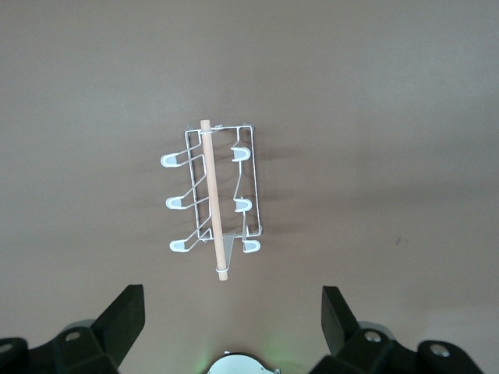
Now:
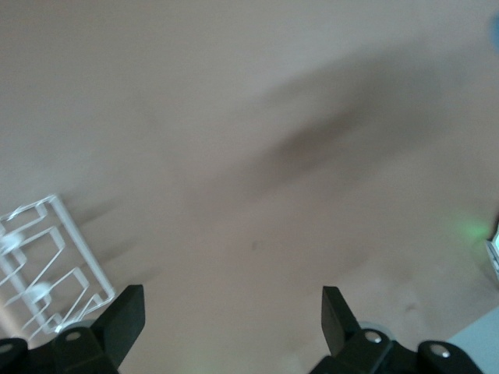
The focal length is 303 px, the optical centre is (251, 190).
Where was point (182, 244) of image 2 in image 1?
[336, 212]
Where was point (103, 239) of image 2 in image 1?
[273, 180]
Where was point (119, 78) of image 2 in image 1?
[351, 38]
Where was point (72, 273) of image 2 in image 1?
[235, 201]
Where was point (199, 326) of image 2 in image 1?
[316, 291]
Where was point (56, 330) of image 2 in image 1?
[205, 241]
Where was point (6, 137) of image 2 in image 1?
[236, 60]
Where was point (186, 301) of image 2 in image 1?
[316, 264]
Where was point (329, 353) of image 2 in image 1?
on the gripper
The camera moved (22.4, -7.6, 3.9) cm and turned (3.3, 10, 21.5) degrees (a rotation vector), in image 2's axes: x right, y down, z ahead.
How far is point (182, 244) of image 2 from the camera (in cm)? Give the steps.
Same point in image 1: (336, 212)
Lens distortion: small
Without the rotation = (336, 212) rotated by (-3.3, -10, -21.5) degrees = (288, 206)
Shift in x = 288 − 182 = 106 px
Pixels from centre = 288 − 251 = 37 px
Depth = (focal length × move right − pixels from centre × move ahead) ÷ shift = (303 × 22.4 − 37 × 3.9) ÷ 106 = (6787.2 − 144.3) ÷ 106 = 6642.9 ÷ 106 = 62.7 cm
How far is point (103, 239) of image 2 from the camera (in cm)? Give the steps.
Same point in image 1: (273, 180)
Lens distortion: small
Without the rotation = (273, 180) rotated by (-3.3, -10, -21.5) degrees = (219, 200)
Shift in x = 219 − 103 = 116 px
Pixels from centre = 219 − 251 = -32 px
Depth = (focal length × move right − pixels from centre × move ahead) ÷ shift = (303 × 22.4 − (-32) × 3.9) ÷ 116 = (6787.2 − (-124.8)) ÷ 116 = 6912 ÷ 116 = 59.6 cm
